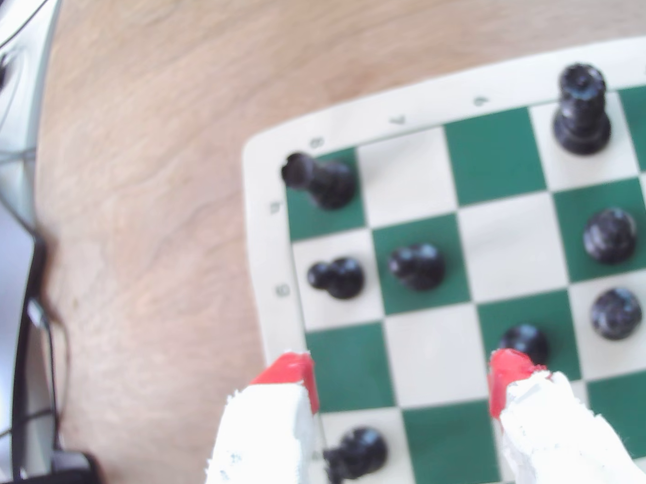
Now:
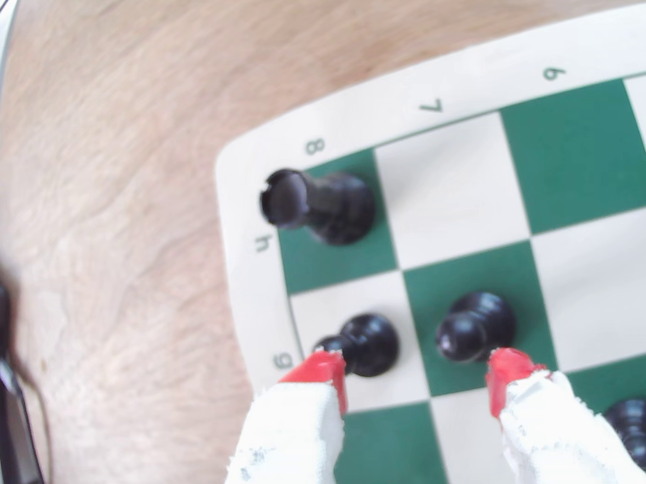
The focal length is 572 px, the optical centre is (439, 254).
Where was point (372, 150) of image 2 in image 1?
[356, 148]
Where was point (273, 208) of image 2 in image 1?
[289, 176]
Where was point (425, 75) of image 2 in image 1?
[396, 98]
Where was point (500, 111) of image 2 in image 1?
[444, 126]
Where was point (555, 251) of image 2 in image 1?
[474, 219]
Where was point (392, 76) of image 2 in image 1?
[374, 98]
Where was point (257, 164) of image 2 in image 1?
[274, 153]
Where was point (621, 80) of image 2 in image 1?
[527, 107]
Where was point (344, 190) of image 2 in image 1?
[335, 172]
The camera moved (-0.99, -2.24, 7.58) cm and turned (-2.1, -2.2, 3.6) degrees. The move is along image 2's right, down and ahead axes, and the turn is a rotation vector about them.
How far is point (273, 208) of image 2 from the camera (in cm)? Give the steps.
Same point in image 1: (289, 176)
Lens distortion: too large to triangulate
Estimated depth ≈ 13.6 cm
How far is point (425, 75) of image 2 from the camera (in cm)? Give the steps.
Same point in image 1: (396, 98)
Lens distortion: too large to triangulate
Estimated depth ≈ 16.2 cm
